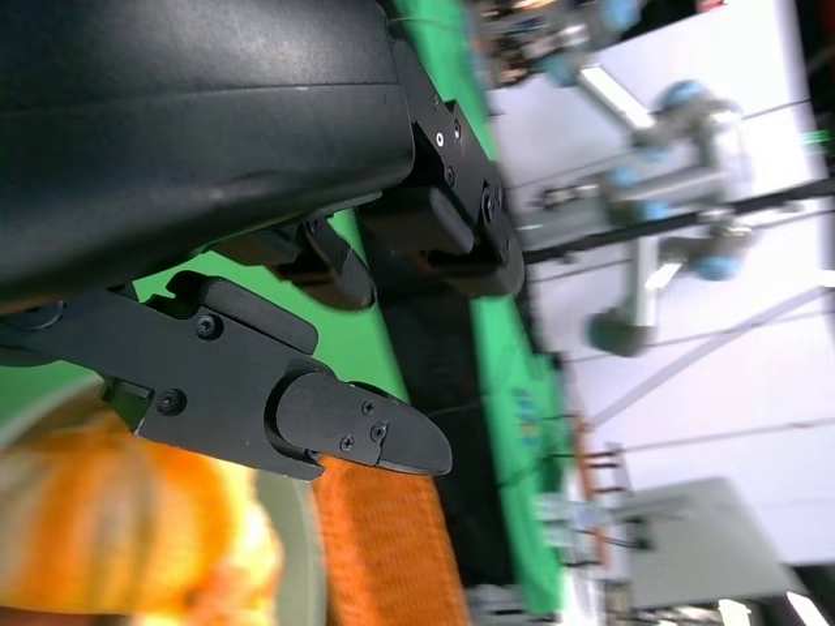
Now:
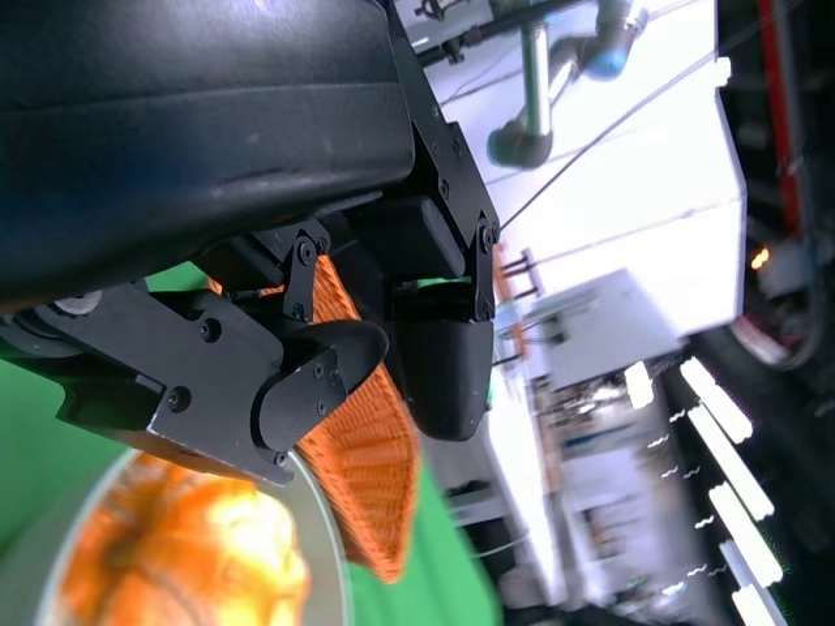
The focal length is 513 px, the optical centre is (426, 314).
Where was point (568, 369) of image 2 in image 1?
[650, 587]
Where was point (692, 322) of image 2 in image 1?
[800, 552]
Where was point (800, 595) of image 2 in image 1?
out of view
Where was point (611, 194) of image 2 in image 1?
[712, 392]
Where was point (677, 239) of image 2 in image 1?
[788, 451]
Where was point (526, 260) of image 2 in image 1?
[616, 454]
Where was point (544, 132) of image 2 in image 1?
[649, 323]
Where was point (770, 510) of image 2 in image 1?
out of view
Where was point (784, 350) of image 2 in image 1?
out of view
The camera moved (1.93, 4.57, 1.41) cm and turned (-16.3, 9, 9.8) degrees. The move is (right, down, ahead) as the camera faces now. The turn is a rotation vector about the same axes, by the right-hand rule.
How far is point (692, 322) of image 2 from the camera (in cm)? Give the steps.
Match in image 1: (800, 552)
Lens distortion: small
With the camera's turn undone = (800, 552) rotated by (16.3, -9, -9.8) degrees = (687, 330)
Shift in y = 330 - 322 = 8 px, too small to triangulate
Depth by eye ≈ 256.8 cm
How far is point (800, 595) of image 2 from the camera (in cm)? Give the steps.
Match in image 1: out of view, so can't triangulate
Depth by eye ≈ 494.0 cm
